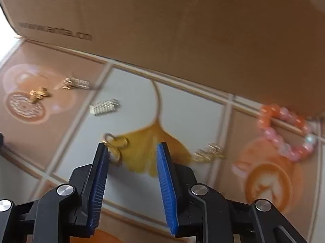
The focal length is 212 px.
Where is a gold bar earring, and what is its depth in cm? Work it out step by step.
Location: (78, 83)
Endpoints: (62, 83), (89, 83)
Size in pixels = 89 − 62 = 27 px
True size ≈ 2.0 cm
Depth = focal length × true size ÷ size in pixels = 212 × 2.0 ÷ 27 = 15.7 cm
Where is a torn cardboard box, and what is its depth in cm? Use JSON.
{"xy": [181, 12], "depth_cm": 10.6}
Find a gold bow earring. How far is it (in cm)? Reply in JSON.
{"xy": [40, 93], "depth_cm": 14.6}
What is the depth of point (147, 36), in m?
0.132
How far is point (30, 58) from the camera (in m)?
0.164
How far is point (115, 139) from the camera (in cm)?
13.1
